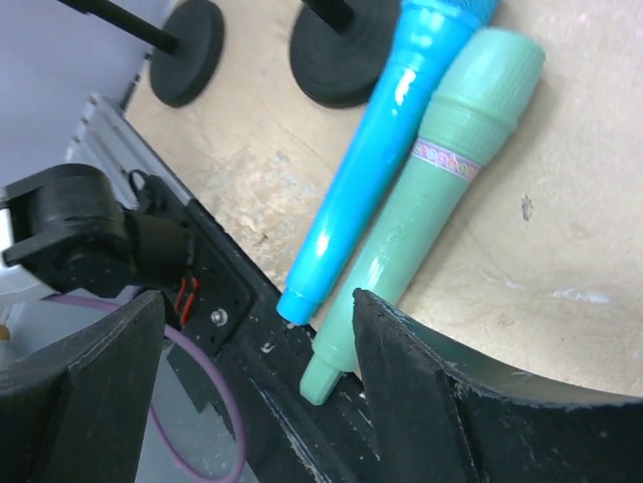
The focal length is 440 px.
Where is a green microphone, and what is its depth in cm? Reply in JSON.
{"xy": [483, 95], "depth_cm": 20.9}
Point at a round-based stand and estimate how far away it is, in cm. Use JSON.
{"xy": [338, 59], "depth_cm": 30.5}
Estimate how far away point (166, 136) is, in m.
0.467
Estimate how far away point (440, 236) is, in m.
0.257
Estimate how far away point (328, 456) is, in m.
0.284
